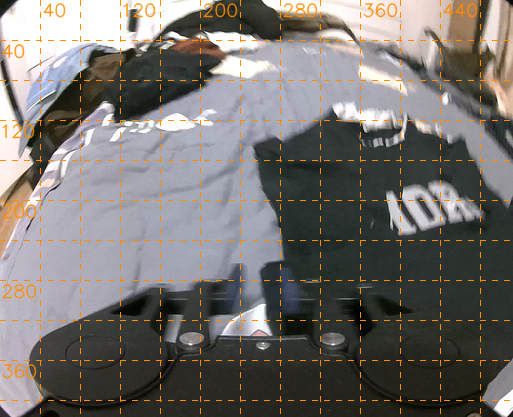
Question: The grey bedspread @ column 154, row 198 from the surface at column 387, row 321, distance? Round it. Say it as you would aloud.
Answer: twenty-seven centimetres

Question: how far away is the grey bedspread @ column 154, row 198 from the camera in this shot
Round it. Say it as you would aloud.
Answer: twenty-seven centimetres

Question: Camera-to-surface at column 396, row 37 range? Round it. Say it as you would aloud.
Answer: one hundred twenty-nine centimetres

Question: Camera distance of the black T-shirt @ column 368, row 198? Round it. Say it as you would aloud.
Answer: twenty-seven centimetres

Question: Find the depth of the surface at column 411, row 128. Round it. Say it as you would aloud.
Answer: thirty-nine centimetres

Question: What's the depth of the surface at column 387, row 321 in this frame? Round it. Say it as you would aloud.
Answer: six centimetres

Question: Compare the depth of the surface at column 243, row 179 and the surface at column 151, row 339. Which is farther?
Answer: the surface at column 243, row 179

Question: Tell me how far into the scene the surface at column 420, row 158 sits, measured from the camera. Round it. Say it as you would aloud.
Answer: thirty-four centimetres

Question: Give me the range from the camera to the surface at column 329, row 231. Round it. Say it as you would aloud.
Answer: twenty-four centimetres

